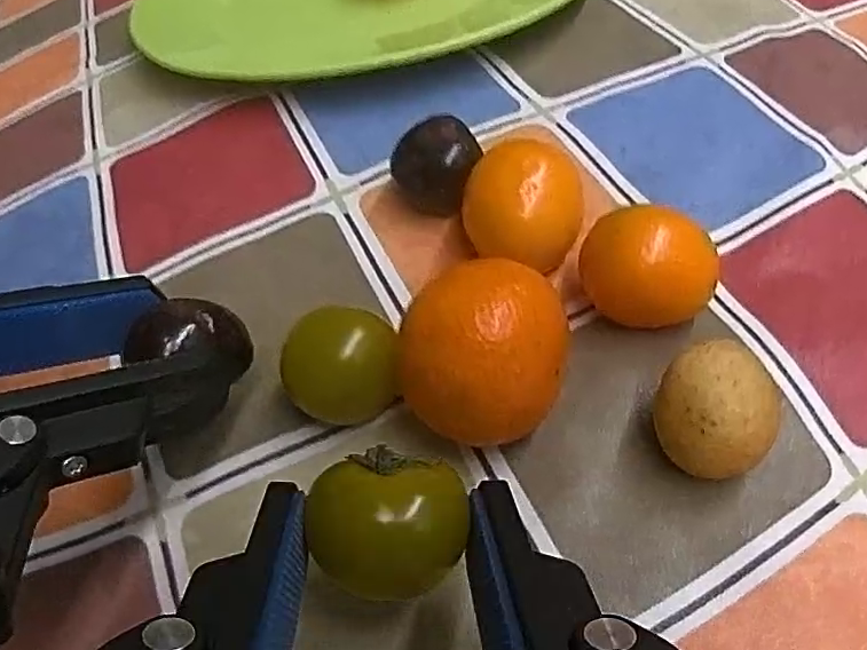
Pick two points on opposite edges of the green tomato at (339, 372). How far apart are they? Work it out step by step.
Actual span ≈ 2.8 cm
Opposite edges: (339, 304), (339, 428)
Span in pixels = 428 - 304 = 124 px
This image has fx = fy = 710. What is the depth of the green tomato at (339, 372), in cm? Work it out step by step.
Distance = focal length · actual span / span in pixels = 710 · 2.8 / 124 = 16.0 cm
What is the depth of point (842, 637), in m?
0.113
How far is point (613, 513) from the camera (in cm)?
14.2
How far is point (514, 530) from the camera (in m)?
0.100
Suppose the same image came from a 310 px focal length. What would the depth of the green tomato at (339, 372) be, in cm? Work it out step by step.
Distance = focal length · actual span / span in pixels = 310 · 2.8 / 124 = 7.0 cm
